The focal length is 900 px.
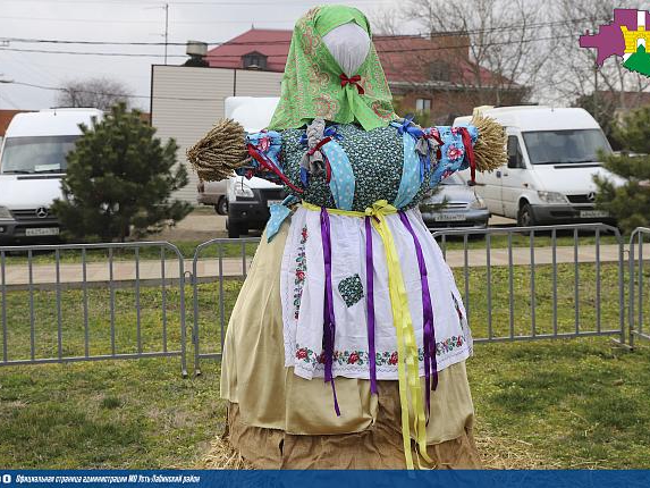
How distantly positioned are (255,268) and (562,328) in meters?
4.69

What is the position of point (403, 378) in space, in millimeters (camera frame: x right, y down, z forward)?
(306, 525, 3517)

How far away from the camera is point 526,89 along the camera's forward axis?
36.5 m

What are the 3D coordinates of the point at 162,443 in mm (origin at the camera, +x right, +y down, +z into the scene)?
(-886, 1087, 4921)

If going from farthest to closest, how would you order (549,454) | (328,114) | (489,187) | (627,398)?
1. (489,187)
2. (627,398)
3. (549,454)
4. (328,114)

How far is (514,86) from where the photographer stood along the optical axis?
3723cm

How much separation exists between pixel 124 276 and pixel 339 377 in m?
6.93

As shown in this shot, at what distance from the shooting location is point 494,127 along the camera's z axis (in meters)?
3.82

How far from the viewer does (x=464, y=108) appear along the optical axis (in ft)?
129

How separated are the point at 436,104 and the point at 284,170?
38.3m

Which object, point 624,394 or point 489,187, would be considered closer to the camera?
point 624,394

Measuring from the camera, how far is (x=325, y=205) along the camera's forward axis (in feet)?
11.8

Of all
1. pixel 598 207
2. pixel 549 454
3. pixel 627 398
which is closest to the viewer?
pixel 549 454

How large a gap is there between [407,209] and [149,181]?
33.4 feet

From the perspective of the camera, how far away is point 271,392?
11.8 feet

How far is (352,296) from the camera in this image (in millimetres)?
3506

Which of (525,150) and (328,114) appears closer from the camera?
(328,114)

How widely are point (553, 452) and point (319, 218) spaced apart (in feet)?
6.65

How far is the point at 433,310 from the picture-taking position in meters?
3.61

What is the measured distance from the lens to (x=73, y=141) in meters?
15.1

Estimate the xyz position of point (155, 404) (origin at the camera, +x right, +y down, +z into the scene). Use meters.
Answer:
(-1.07, 1.02, 5.72)

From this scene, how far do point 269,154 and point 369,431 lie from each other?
1166 millimetres
